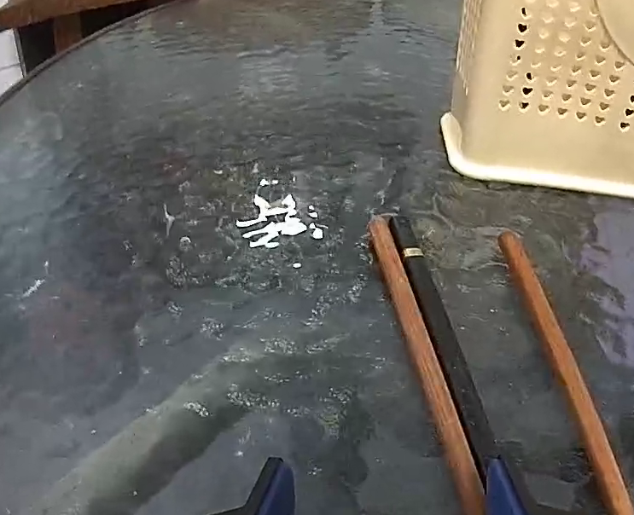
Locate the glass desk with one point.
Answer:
(95, 313)

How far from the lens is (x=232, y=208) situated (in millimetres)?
214

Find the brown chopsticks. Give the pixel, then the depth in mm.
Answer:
(565, 373), 143 mm

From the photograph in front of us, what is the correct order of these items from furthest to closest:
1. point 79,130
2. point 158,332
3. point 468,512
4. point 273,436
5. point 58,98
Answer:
point 58,98 → point 79,130 → point 158,332 → point 273,436 → point 468,512

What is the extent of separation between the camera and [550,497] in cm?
12.0

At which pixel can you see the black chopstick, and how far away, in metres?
(444, 345), 0.158 metres

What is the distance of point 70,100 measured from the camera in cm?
31.2

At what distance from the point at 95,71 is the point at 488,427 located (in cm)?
35.6

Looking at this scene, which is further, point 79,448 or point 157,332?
point 157,332

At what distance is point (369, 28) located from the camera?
1.313 feet

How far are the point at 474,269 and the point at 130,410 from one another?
0.128m

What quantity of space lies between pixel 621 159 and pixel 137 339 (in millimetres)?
218

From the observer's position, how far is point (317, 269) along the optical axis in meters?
0.186

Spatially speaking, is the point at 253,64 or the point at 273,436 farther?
the point at 253,64

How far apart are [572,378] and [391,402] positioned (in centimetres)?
5.6

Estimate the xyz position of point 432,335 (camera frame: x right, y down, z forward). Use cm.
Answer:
(3.6, 2.4, 16.0)

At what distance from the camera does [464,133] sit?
0.739 feet

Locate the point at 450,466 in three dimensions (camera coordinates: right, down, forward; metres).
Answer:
(0.035, 0.056, 0.129)

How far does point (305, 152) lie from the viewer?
0.247 m

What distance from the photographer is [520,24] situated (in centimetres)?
17.7

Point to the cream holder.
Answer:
(615, 47)
